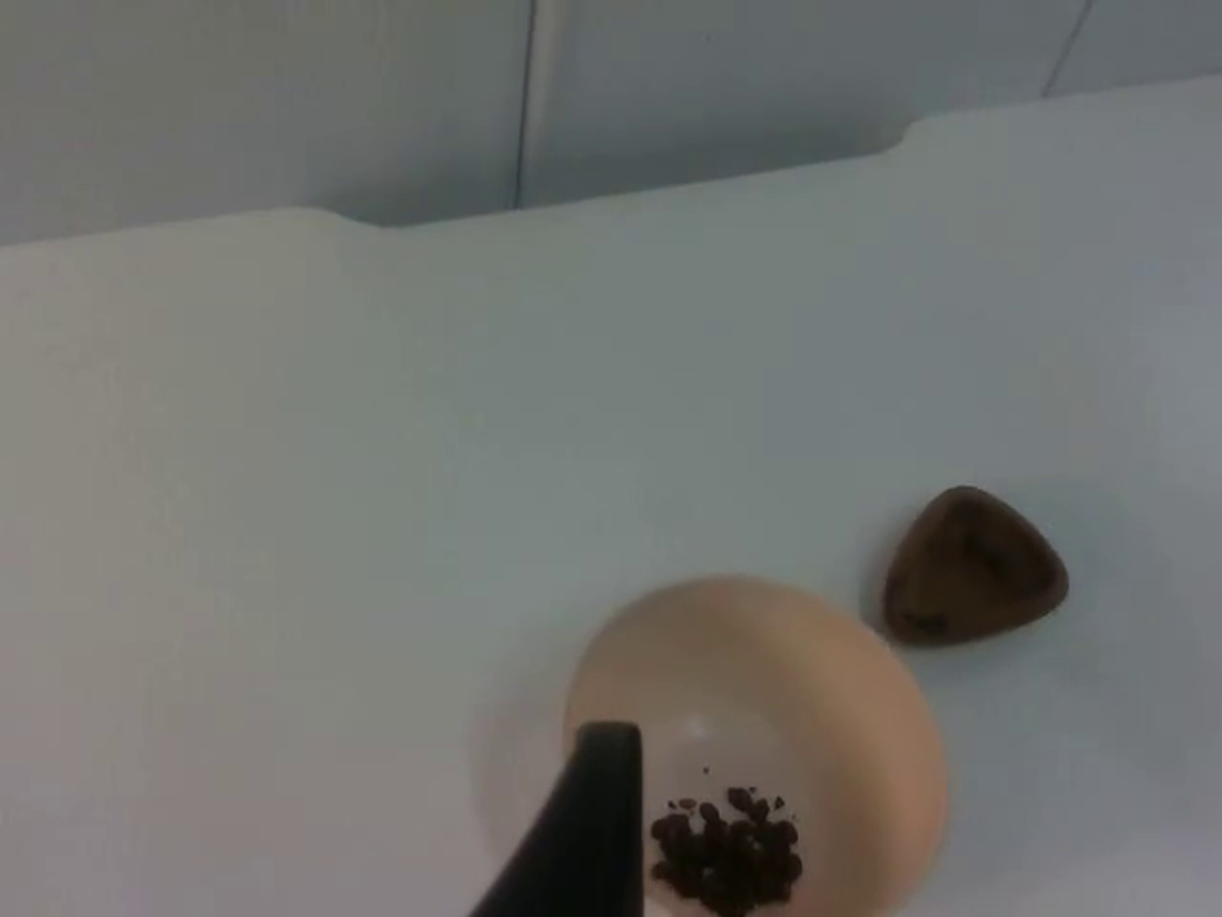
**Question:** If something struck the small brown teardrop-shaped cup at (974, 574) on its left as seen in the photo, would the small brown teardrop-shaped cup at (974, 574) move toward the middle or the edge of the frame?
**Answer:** the edge

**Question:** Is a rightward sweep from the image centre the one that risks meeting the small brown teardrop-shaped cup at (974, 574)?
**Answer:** yes

